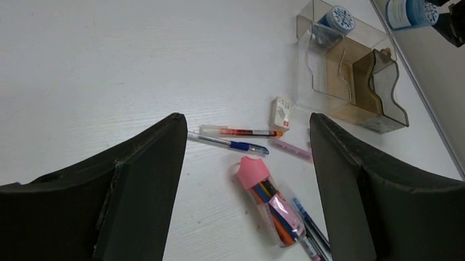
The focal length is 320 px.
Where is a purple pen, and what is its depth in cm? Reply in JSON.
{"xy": [303, 154], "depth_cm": 53.2}
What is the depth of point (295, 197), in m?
0.488
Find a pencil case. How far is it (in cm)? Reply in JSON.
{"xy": [286, 226], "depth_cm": 41.9}
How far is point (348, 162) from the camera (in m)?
0.087
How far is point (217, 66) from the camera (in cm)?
53.1
